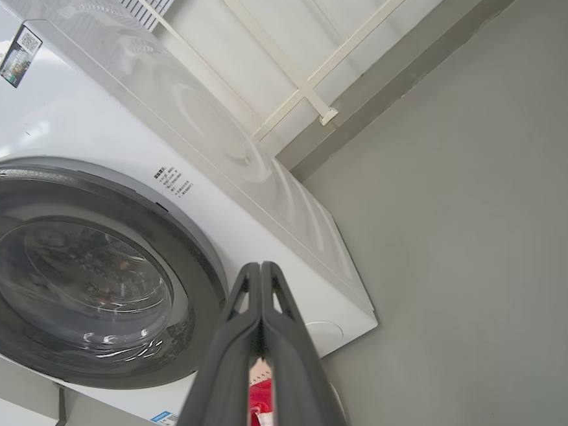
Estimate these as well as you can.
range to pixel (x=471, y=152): 81.4 centimetres.
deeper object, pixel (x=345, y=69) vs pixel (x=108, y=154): Pixel (x=345, y=69).
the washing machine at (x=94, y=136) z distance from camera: 39.6 centimetres.
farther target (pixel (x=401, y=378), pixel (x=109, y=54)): Pixel (x=401, y=378).
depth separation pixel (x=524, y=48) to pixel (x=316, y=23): 42.3 centimetres.
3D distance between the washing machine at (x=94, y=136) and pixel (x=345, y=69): 127.1 centimetres.
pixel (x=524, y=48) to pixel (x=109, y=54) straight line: 102.8 centimetres.
